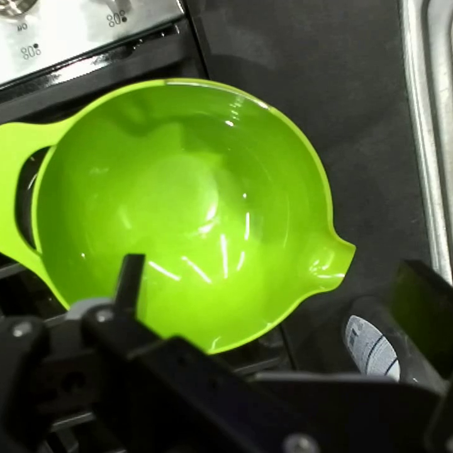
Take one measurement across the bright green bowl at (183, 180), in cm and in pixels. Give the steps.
Actual size ≈ 19.4 cm
Edge pixels: (25, 265), (323, 172)
Apparent size = √((323 − 25)² + (265 − 172)²) = 312 px
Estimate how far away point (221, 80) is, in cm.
44.1
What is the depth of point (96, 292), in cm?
33.4
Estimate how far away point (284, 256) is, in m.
0.332
